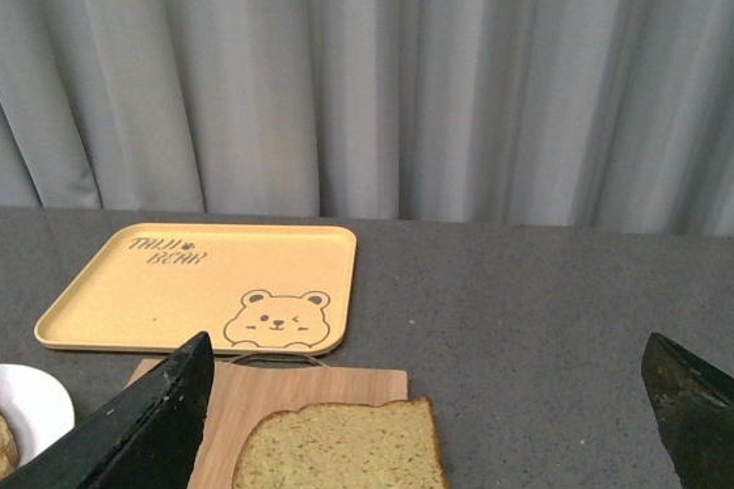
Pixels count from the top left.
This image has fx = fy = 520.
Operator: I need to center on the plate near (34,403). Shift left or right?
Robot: left
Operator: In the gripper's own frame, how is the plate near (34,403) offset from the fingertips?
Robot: 279 mm to the left, 257 mm down, 211 mm forward
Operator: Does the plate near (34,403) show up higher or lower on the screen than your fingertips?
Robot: lower
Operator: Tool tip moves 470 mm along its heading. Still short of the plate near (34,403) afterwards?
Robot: no
